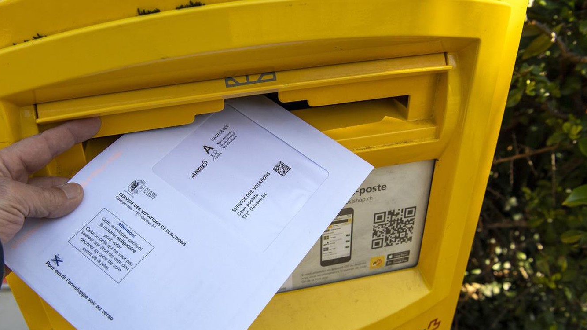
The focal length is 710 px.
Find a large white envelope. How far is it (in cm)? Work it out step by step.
Pixel: (186, 238)
Edge pixels: (70, 321), (327, 137)
Apparent size = sqrt((327 - 70)^2 + (321 - 137)^2) = 316 px
Real size ≈ 21.8 cm
Distance = focal length * real size / apparent size = 710 * 21.8 / 316 = 49.0 cm
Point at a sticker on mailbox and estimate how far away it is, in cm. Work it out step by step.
Pixel: (372, 229)
Edge pixels: (279, 291), (434, 165)
Apparent size = sqrt((434 - 279)^2 + (291 - 165)^2) = 200 px
Real size ≈ 17.1 cm
Distance = focal length * real size / apparent size = 710 * 17.1 / 200 = 60.7 cm
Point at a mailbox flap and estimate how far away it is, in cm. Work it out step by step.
Pixel: (286, 84)
Edge pixels: (39, 114), (448, 70)
Apparent size = sqrt((448 - 39)^2 + (114 - 70)^2) = 411 px
Real size ≈ 28.2 cm
Distance = focal length * real size / apparent size = 710 * 28.2 / 411 = 48.7 cm
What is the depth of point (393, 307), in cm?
61.8
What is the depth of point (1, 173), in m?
0.466
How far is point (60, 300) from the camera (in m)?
0.476
